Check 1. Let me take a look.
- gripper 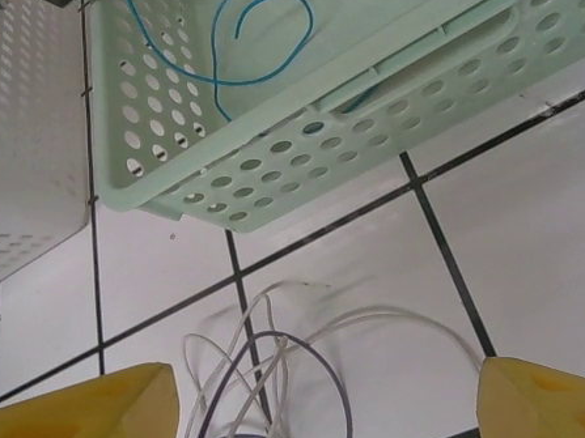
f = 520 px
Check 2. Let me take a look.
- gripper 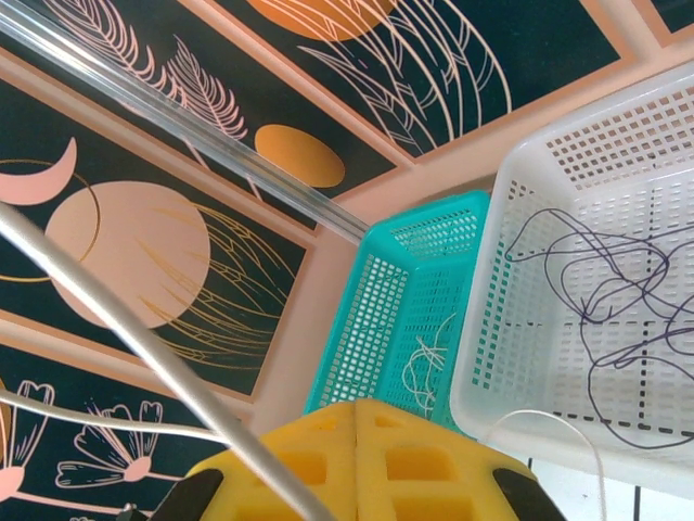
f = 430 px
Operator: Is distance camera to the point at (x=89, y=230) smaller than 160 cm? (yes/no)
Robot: Yes.
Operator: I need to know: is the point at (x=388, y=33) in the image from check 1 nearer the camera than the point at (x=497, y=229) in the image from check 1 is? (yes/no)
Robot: Yes.
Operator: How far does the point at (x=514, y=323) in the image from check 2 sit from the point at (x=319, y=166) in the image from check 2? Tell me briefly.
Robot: Estimated: 47.4 cm.
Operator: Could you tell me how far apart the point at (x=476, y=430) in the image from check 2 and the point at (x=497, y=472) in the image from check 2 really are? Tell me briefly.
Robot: About 36.5 cm apart.
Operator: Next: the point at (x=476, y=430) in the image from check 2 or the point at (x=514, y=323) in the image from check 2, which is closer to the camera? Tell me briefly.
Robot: The point at (x=476, y=430) in the image from check 2.
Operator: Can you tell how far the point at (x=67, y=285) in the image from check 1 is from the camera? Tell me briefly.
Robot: Somewhere near 33.3 cm.
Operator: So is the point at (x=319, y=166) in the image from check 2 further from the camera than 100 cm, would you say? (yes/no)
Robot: No.
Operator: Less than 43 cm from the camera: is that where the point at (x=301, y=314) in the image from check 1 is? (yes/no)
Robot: Yes.
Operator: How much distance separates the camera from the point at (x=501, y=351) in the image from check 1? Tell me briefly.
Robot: Depth: 18.6 cm.
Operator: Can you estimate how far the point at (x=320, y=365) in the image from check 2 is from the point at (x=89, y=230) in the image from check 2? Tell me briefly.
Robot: Around 42.6 cm, point to point.
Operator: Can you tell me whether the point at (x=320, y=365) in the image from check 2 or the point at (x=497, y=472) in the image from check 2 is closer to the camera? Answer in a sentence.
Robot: The closer one is the point at (x=497, y=472) in the image from check 2.
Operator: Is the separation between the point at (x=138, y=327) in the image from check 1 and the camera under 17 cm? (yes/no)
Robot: No.
